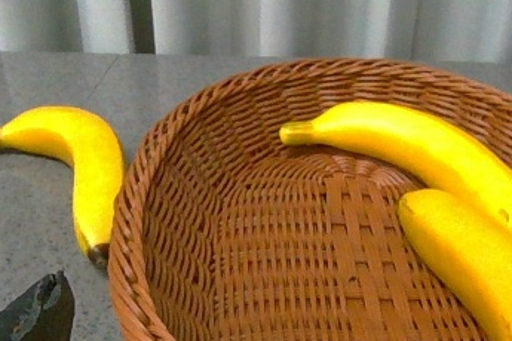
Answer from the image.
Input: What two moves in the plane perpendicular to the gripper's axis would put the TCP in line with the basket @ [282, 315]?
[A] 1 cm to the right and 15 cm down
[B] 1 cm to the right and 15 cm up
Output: A
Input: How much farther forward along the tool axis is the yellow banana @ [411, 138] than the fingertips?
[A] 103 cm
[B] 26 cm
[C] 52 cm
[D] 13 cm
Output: B
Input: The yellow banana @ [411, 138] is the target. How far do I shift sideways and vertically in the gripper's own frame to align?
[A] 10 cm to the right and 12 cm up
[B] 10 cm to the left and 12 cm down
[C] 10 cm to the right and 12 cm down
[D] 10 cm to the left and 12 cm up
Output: C
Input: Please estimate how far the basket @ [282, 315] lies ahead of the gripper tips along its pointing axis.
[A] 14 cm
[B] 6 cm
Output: A
